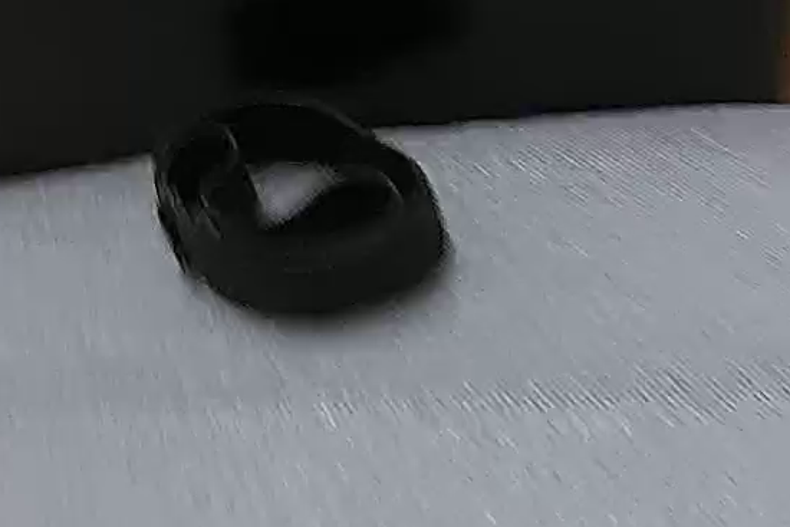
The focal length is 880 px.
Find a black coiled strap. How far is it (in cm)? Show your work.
Location: (299, 217)
Endpoints: (167, 241), (424, 173)
Apparent size = √((424 - 167)² + (241 - 173)²) = 266 px
Physical size ≈ 5.7 cm
Distance from the camera = focal length × physical size / apparent size = 880 × 5.7 / 266 = 18.9 cm
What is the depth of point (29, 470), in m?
0.181
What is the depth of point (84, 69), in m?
0.214
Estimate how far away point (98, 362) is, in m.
0.193
